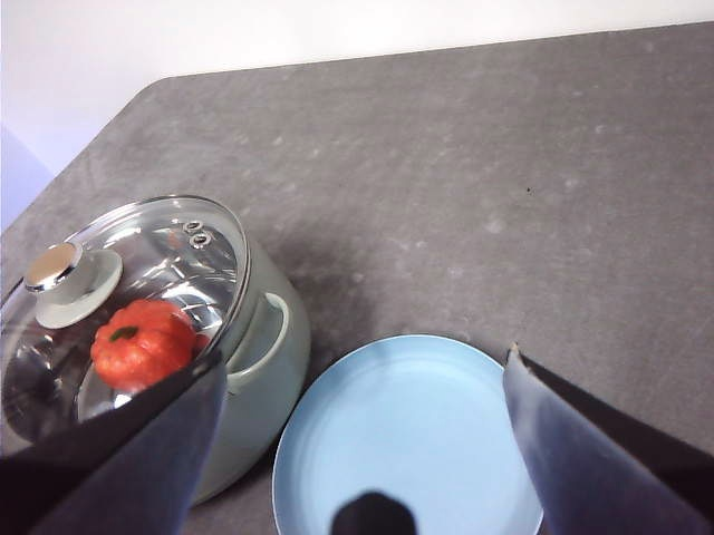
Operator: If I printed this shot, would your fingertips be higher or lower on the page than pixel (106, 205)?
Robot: lower
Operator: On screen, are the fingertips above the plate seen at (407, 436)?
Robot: yes
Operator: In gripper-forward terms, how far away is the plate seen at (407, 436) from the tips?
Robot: approximately 201 mm
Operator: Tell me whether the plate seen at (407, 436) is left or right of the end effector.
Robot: right
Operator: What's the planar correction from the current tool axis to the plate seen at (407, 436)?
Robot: 33 mm right; 192 mm down
